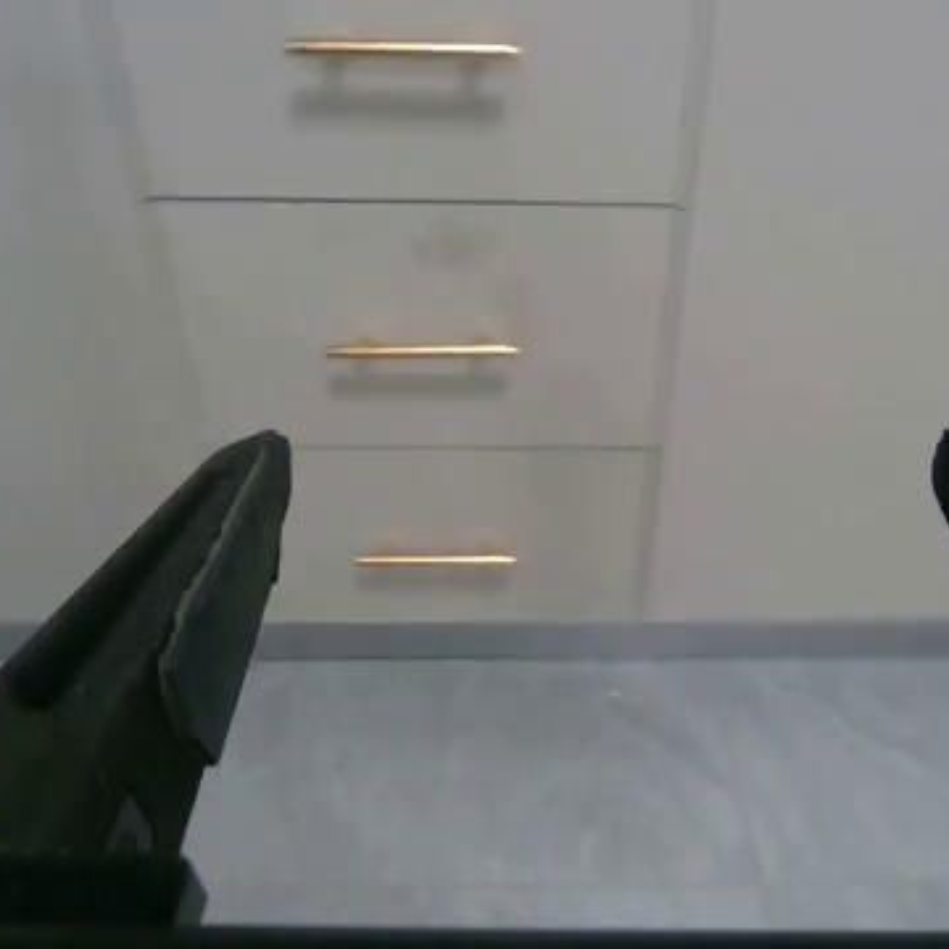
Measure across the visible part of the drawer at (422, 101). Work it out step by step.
Real size ≈ 39.4 cm
Opposite edges: (135, 101), (681, 101)
Size in the image = 681 - 135 = 546 px
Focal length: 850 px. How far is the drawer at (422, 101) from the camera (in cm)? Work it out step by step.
Distance from the camera = focal length * real size / size in the image = 850 * 39.4 / 546 = 61.3 cm
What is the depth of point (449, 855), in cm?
81.9
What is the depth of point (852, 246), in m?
0.708
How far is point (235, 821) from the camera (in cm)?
82.9
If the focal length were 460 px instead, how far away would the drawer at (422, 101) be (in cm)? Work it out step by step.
Distance from the camera = focal length * real size / size in the image = 460 * 39.4 / 546 = 33.2 cm
